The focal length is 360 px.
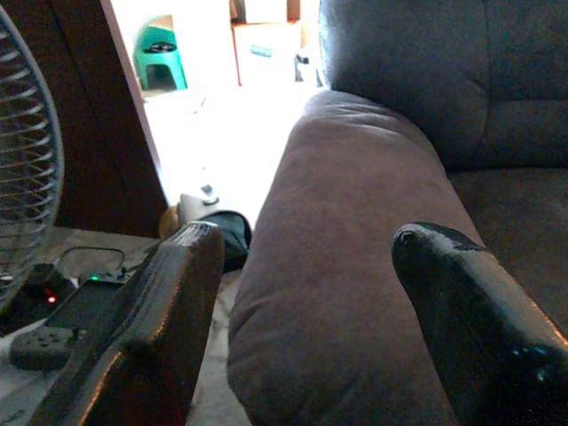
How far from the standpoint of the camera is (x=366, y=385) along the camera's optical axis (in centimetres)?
24.2

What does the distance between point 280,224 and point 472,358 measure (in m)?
0.296

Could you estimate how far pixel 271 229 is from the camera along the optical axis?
36.2cm

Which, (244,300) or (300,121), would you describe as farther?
(300,121)

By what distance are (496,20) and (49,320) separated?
2.646ft

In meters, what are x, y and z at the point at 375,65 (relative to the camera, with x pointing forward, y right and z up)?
(0.628, 0.157, 0.254)

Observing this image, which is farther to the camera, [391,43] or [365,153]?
[391,43]

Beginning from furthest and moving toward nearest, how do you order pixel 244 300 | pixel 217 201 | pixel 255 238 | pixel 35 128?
pixel 217 201
pixel 255 238
pixel 244 300
pixel 35 128

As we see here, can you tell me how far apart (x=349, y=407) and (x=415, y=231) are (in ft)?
0.643

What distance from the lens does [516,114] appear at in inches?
24.51

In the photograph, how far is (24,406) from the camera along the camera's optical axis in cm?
39.9

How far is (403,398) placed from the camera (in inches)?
9.50

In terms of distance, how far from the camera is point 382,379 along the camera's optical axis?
0.243m

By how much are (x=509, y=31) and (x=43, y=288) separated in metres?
0.857

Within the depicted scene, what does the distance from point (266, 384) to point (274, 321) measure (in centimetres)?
4.4

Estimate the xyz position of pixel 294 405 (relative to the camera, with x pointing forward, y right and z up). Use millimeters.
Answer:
(251, 6, -137)

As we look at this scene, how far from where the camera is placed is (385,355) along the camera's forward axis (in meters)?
0.249

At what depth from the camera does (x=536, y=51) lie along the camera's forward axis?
590 mm

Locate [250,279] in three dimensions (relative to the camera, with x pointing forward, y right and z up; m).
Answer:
(0.322, -0.032, -0.062)

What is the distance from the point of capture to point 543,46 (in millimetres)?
587

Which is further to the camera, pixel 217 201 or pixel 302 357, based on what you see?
pixel 217 201

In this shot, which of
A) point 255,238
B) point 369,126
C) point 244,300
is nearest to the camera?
point 244,300

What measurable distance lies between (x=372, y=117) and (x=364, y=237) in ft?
1.055
